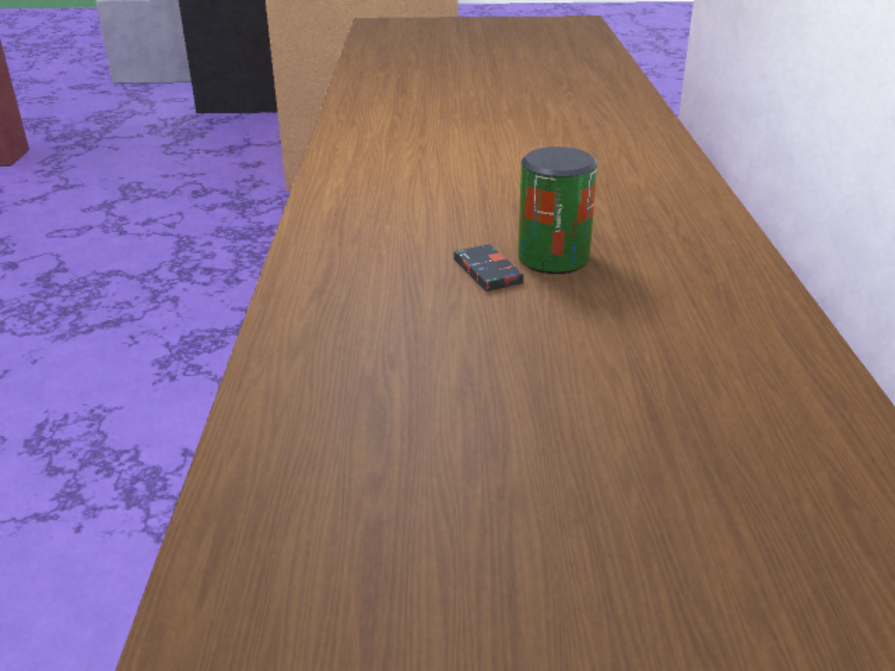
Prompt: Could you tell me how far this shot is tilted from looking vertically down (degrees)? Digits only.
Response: 59

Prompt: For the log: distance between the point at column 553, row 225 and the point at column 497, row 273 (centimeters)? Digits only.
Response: 7

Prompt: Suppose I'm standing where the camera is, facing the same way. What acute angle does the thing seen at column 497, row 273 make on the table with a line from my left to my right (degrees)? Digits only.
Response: 66

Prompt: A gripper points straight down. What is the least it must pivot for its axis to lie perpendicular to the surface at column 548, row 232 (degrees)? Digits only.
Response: 90

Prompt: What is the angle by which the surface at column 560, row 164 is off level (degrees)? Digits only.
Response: 1

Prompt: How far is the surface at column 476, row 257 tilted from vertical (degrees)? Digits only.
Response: 90

